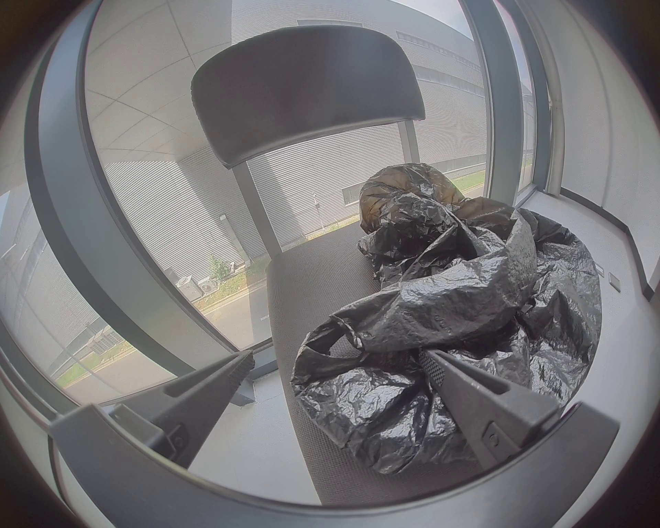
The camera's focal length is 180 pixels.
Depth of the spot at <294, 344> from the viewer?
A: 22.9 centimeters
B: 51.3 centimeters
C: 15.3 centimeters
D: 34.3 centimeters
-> C: 15.3 centimeters
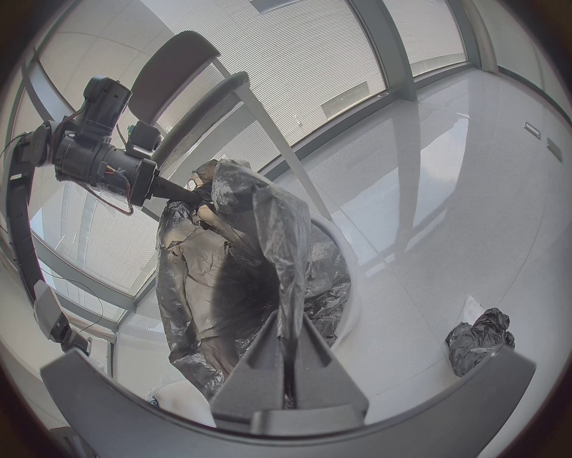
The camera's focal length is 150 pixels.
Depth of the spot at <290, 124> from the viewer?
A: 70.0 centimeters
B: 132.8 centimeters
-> A: 70.0 centimeters
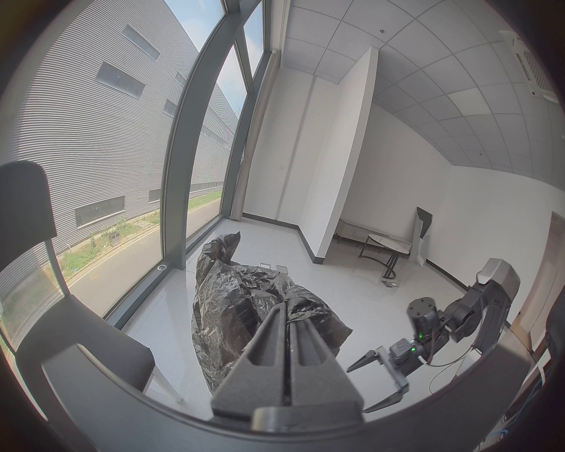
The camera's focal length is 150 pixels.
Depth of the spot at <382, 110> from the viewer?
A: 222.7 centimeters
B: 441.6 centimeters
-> A: 222.7 centimeters
